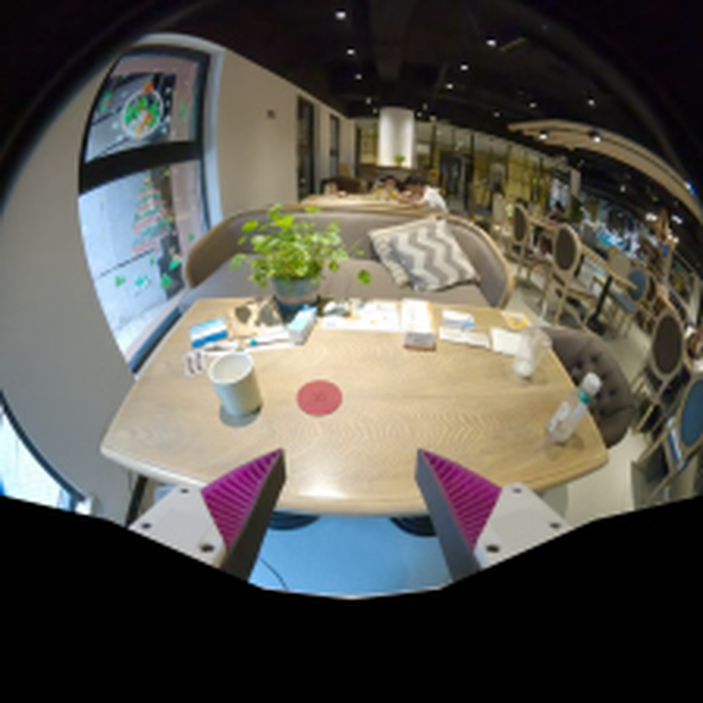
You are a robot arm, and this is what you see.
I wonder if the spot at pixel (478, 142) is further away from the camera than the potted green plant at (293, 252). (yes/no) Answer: yes
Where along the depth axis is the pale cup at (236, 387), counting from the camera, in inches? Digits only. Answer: 17.2
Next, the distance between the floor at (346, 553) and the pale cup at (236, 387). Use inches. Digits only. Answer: 32.0
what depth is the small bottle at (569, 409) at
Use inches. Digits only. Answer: 15.7
